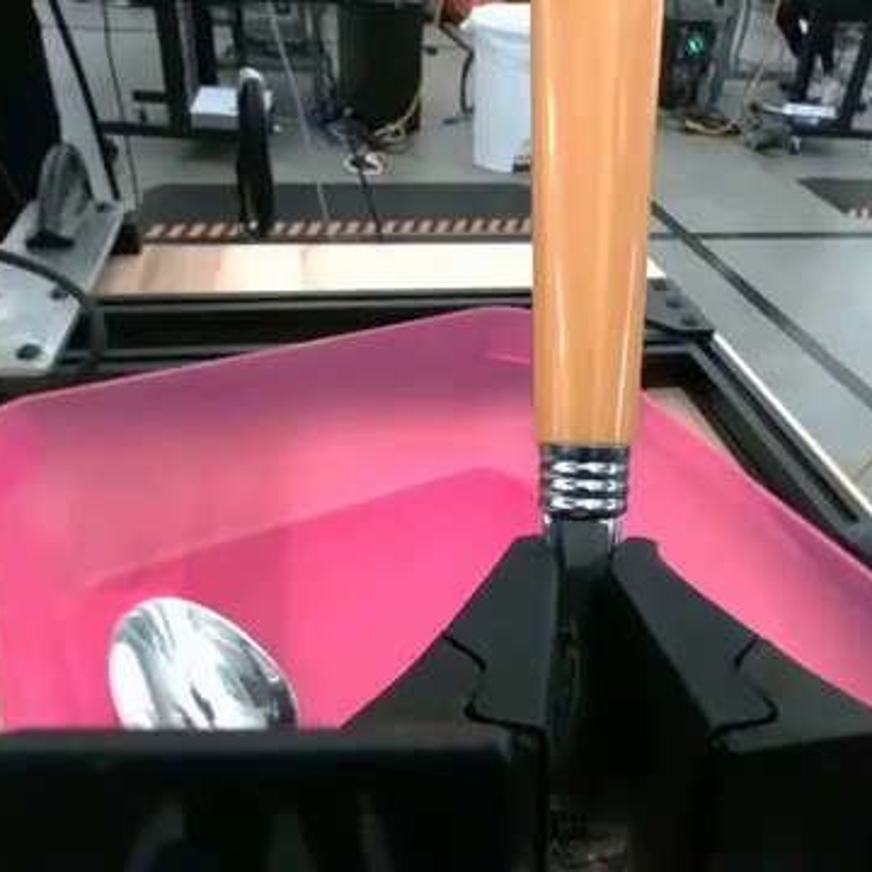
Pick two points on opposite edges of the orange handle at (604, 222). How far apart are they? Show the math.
Real size: about 1.6 cm
Edge pixels: (534, 222), (645, 222)
Size in the image = 645 - 534 = 111 px
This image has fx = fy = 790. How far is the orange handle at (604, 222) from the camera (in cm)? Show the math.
Depth = focal length * real size / size in the image = 790 * 1.6 / 111 = 11.4 cm
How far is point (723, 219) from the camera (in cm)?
293.5
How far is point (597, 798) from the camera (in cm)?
9.7
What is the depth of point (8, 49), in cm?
63.6
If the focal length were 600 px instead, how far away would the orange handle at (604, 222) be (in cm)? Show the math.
Depth = focal length * real size / size in the image = 600 * 1.6 / 111 = 8.6 cm
